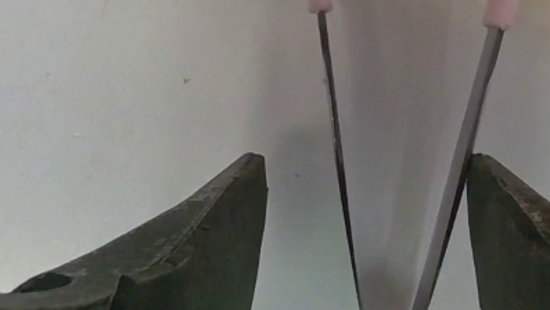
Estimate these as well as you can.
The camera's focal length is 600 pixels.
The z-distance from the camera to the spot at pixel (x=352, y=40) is 0.163 meters.
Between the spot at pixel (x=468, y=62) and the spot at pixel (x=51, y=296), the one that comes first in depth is the spot at pixel (x=51, y=296).
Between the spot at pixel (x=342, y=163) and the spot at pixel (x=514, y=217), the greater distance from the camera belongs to the spot at pixel (x=342, y=163).
